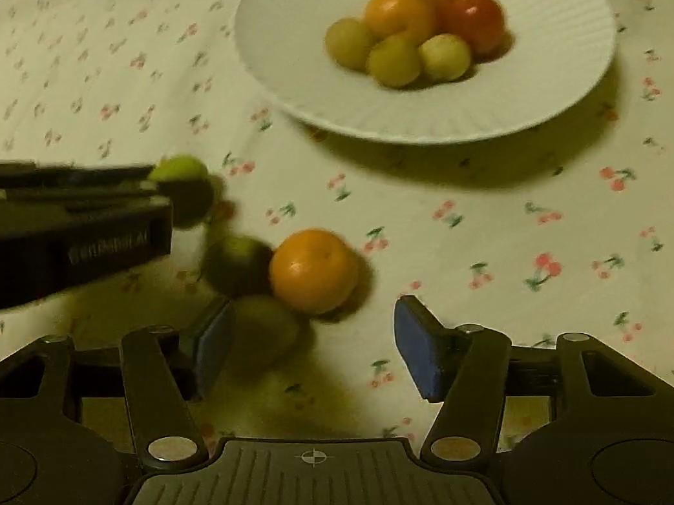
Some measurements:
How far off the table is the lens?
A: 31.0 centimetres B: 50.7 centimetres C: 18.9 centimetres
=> C
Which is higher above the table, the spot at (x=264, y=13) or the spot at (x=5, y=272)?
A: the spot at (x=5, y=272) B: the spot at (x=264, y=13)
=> A
